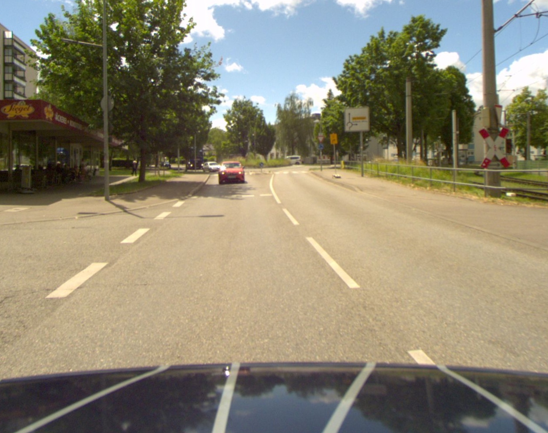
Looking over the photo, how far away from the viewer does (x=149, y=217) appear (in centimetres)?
1172

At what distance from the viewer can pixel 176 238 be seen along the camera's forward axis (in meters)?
8.68

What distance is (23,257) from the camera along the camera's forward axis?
6.88 metres

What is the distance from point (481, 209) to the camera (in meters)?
11.8

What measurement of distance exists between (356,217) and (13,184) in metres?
14.8

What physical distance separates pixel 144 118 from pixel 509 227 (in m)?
19.9

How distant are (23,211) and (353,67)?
3306 cm

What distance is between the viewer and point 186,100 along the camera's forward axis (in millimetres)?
22938

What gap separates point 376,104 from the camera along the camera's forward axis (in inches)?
1470

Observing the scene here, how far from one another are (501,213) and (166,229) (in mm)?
8623

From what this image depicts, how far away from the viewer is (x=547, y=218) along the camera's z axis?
403 inches

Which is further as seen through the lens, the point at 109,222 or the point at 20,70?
the point at 20,70

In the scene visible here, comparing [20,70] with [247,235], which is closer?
[247,235]

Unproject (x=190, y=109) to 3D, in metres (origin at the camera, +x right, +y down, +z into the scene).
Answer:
(-5.66, -7.09, 25.47)

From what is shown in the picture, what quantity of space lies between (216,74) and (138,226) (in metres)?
16.2

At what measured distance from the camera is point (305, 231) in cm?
905

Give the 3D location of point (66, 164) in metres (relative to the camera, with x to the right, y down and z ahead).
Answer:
(-15.56, -3.81, 28.13)

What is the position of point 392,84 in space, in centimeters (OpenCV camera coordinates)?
(1033, -1183, 3545)

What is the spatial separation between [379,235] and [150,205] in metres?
8.76

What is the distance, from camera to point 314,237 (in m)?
8.44

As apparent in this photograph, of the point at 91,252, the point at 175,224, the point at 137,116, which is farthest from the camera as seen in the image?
the point at 137,116

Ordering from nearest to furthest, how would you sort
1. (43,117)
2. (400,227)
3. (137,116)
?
(400,227)
(43,117)
(137,116)
